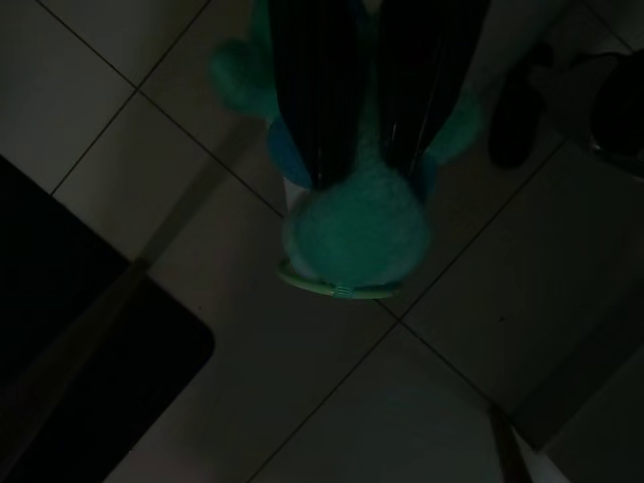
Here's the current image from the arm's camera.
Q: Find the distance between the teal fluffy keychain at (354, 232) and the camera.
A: ~9.7 cm
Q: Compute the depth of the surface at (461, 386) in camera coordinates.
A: ~66.9 cm
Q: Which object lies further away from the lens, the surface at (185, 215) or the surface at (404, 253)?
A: the surface at (185, 215)
